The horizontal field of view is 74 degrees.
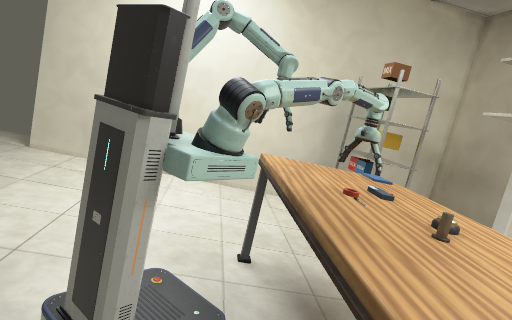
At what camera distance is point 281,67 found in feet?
4.945

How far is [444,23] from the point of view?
4.478 m

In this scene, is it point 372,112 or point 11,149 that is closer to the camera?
point 372,112

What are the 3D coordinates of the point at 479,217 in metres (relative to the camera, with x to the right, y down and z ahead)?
(2.620, 0.674, 3.974)

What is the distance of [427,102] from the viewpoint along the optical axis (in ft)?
15.246

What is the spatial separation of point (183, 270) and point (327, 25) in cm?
351.9

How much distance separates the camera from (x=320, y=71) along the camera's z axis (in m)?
4.409

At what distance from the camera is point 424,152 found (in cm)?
477.3

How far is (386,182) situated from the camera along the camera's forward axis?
2.288 meters

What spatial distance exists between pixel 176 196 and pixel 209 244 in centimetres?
112.6

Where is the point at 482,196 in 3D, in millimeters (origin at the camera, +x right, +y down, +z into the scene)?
(2668, 430, 3993)

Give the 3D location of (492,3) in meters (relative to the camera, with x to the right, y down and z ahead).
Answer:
(2.856, -1.890, 4.094)

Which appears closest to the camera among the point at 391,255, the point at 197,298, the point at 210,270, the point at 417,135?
the point at 391,255

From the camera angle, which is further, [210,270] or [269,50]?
[210,270]

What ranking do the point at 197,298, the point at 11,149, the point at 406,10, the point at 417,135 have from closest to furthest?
1. the point at 197,298
2. the point at 11,149
3. the point at 406,10
4. the point at 417,135

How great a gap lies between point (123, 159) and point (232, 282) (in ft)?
4.688

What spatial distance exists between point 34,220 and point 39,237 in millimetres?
274

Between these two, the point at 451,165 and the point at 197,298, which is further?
the point at 451,165

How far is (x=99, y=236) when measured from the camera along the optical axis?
1.036 m

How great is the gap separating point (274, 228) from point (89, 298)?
237.1 cm

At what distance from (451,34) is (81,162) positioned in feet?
16.428

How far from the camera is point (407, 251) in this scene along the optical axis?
3.188 feet

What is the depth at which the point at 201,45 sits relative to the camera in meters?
1.384
